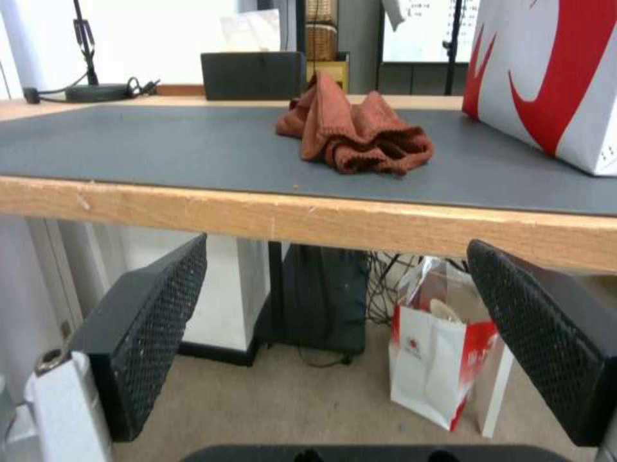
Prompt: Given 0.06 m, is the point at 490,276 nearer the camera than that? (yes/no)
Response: no

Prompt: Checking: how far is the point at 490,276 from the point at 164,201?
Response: 0.213 m

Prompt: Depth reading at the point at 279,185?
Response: 0.232 m

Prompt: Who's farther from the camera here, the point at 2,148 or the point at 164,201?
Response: the point at 2,148

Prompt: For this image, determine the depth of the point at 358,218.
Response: 0.204 m

